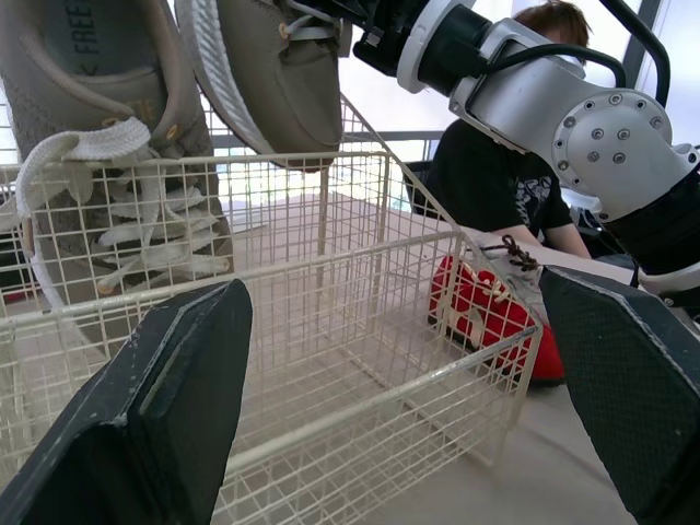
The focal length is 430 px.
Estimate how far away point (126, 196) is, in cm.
21.6
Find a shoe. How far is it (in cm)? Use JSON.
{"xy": [264, 55], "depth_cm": 24.0}
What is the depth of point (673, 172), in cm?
21.0
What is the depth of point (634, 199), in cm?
21.9
